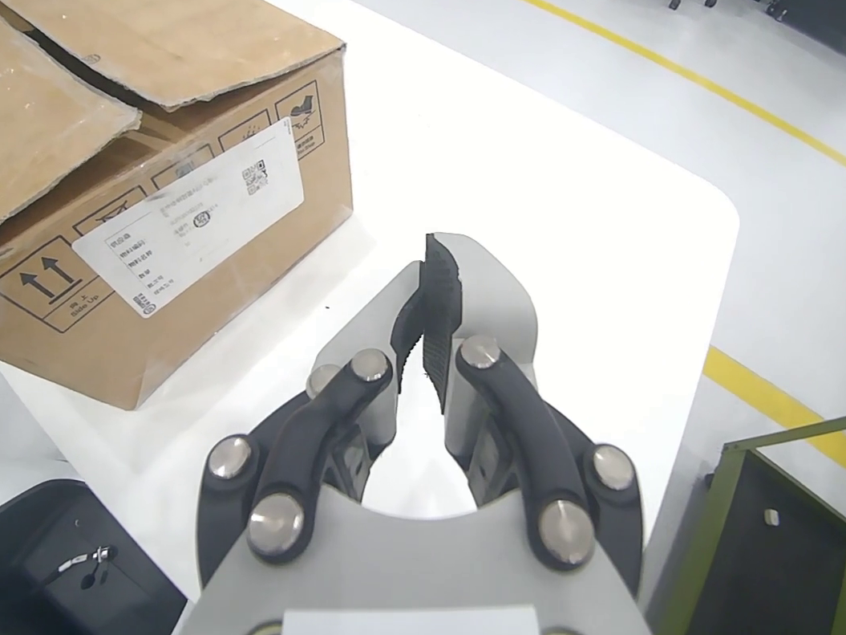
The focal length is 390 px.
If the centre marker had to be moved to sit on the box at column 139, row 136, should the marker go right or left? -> left
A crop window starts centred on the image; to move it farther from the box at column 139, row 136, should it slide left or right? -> right
